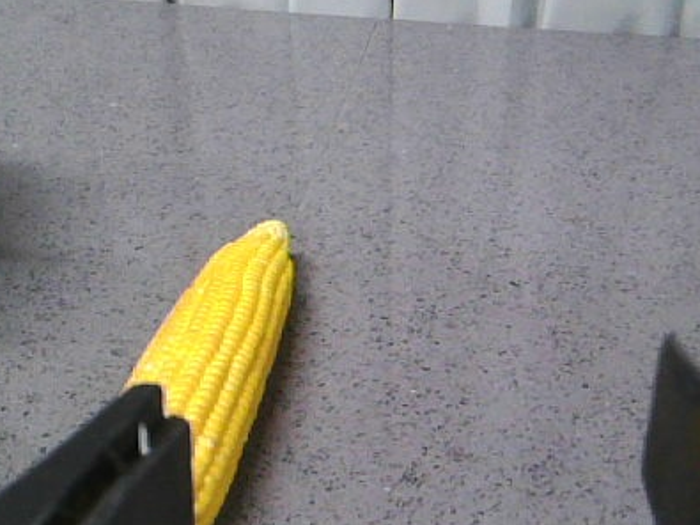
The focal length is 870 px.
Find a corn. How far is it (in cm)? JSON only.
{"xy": [211, 353], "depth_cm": 33.0}
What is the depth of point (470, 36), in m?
0.730
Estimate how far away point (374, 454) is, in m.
0.350
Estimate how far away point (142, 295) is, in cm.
43.1
